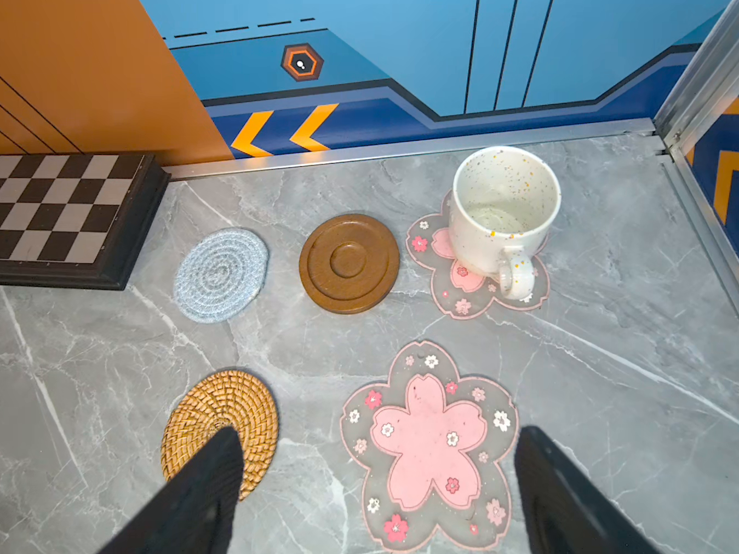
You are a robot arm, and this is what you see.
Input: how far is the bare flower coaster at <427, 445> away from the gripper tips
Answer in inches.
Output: 10.1
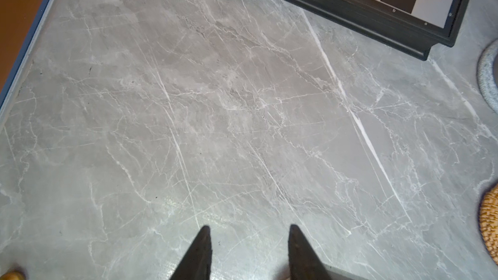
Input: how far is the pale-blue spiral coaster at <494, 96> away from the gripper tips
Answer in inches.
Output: 13.0
